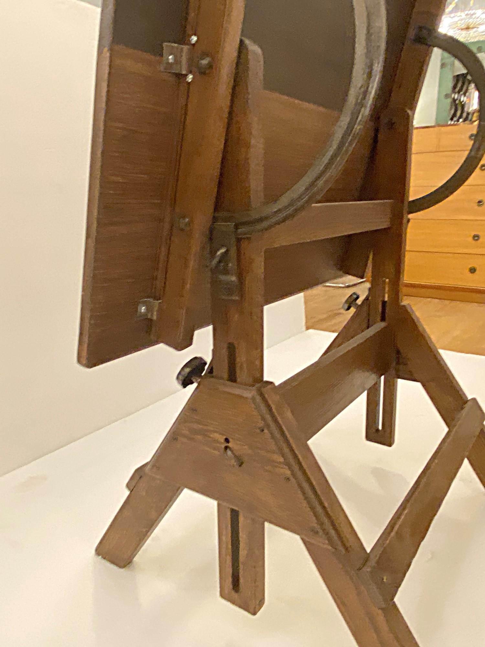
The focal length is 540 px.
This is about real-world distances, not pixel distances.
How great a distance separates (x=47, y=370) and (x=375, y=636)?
37.0 inches

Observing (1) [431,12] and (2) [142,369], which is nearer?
(1) [431,12]

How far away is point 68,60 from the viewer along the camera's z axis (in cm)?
121

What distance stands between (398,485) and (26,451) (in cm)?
86

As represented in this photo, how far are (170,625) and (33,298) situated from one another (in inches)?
30.3

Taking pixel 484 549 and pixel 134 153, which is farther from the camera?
pixel 484 549

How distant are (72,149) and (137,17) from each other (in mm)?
787

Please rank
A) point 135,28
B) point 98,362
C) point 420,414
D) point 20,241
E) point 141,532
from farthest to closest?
1. point 420,414
2. point 20,241
3. point 141,532
4. point 98,362
5. point 135,28

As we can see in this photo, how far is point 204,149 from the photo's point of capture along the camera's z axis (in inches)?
24.1

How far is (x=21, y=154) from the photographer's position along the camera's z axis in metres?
1.16

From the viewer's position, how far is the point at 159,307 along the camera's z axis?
2.26 feet

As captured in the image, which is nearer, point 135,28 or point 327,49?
point 135,28

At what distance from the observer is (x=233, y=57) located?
577 millimetres

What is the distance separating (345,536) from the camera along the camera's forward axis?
663 mm

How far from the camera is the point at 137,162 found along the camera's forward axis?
1.98 ft

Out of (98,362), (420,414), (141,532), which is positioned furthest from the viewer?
(420,414)

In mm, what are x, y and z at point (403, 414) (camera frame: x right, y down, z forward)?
(451, 256, 1513)

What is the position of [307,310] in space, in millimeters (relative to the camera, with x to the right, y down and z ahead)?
(339, -68, 2812)

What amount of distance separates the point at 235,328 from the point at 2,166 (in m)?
0.73

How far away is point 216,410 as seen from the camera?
0.71 metres

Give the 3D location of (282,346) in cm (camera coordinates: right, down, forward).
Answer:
(16, 9, 215)

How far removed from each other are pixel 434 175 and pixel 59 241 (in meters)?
2.44

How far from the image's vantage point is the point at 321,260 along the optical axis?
1025mm
